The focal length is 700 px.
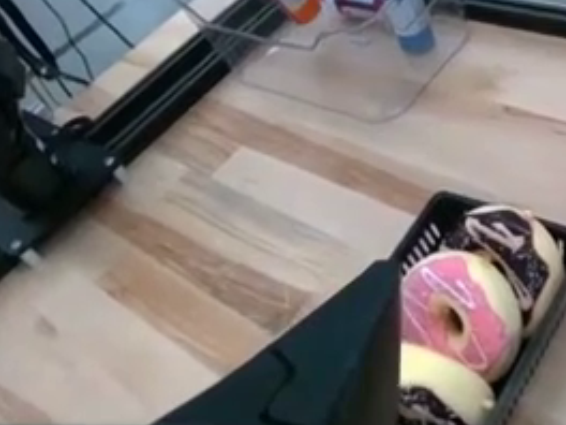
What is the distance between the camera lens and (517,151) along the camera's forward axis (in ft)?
1.727

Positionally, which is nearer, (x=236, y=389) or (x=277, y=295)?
(x=236, y=389)

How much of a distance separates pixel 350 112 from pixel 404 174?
0.106 meters

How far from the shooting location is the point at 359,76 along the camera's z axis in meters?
0.675

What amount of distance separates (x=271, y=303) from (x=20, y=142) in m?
0.284

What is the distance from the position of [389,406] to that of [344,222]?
0.467 metres

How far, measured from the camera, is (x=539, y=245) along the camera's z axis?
0.386 metres

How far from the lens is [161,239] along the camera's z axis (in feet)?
2.093

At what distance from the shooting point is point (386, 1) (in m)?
0.628

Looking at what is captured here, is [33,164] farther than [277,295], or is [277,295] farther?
[33,164]

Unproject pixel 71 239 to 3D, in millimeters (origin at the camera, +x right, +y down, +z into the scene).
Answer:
(-187, 23, 691)

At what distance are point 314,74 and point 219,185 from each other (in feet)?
0.505

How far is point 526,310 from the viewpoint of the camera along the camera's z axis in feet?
1.265

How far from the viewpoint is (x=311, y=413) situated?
0.209ft

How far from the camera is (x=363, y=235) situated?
0.540m

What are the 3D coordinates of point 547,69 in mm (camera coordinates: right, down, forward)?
(229, -124, 572)

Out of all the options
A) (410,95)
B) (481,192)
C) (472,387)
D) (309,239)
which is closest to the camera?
(472,387)

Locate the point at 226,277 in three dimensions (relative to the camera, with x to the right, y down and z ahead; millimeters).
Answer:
(-41, 51, 573)

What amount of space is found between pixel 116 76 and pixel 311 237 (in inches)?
15.43

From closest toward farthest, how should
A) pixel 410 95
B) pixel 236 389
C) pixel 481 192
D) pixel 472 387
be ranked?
pixel 236 389
pixel 472 387
pixel 481 192
pixel 410 95

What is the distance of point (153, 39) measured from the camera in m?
0.873

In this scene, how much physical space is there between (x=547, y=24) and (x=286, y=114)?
0.262m

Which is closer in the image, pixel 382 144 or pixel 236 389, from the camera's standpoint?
pixel 236 389
